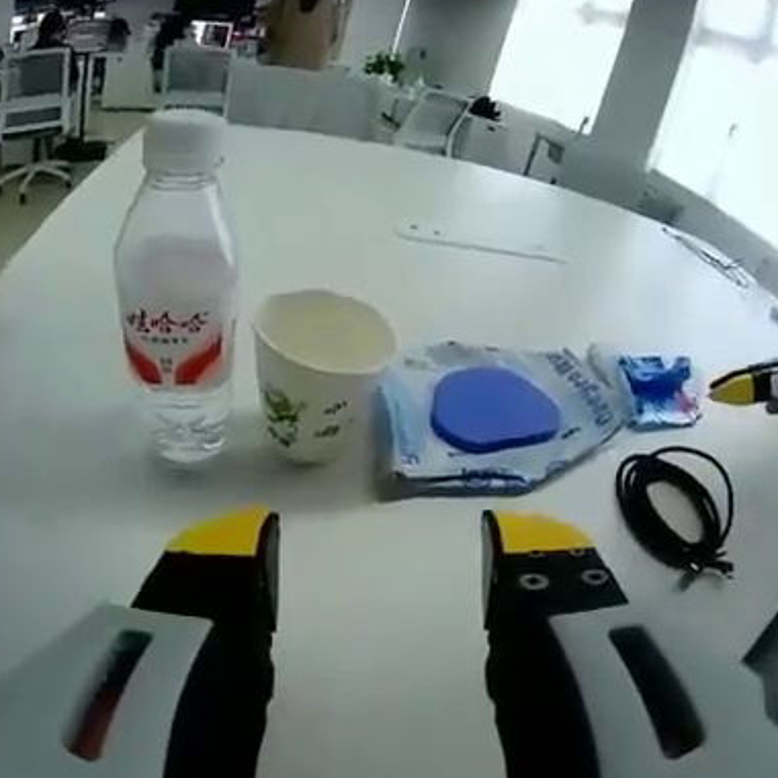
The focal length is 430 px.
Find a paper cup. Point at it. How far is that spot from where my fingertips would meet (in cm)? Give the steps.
Where the fingertips would meet: at (372, 493), depth ≈ 12.4 cm
Paper cup: at (322, 371), depth ≈ 18.9 cm
Forward = object depth - fingertip depth = 18.9 - 12.4 = 6.5 cm
Right of the fingertips ≈ -2.3 cm
Down from the fingertips ≈ -3.1 cm
Straight-line distance = √(forward² + right² + down²) = √(6.5² + (-2.3)² + (-3.1)²) = 7.6 cm
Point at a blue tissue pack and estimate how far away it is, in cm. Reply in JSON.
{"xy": [656, 385], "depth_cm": 36.8}
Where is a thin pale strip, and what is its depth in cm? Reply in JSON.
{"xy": [482, 242], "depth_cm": 61.6}
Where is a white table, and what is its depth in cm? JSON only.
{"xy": [328, 207], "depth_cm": 57.9}
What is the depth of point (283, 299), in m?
0.228
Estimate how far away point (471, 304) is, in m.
0.449
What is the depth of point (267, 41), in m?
2.209
